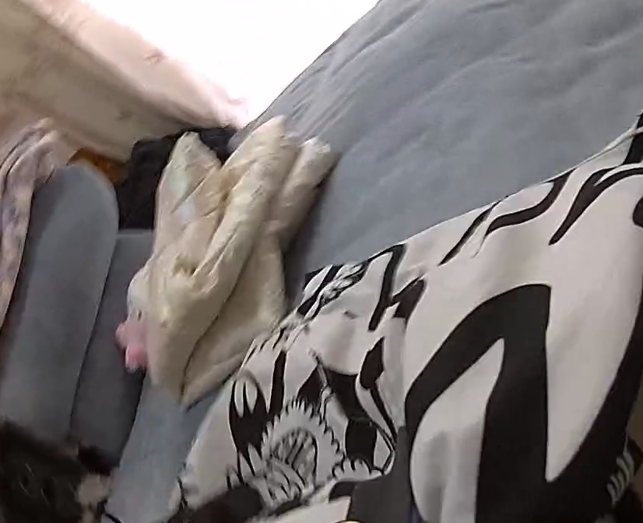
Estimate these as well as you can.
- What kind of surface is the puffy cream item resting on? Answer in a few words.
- Soft grey-blue upholstery or bedding
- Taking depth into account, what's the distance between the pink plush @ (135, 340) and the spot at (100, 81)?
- about 98.5 cm
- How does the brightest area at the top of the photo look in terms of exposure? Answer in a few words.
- Overexposed, washed out to white
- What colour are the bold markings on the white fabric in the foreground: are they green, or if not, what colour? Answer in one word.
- Black
